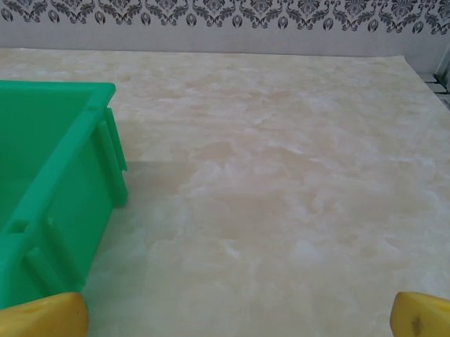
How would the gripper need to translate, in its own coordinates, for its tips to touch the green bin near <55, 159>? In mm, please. left 86 / up 24 / forward 67
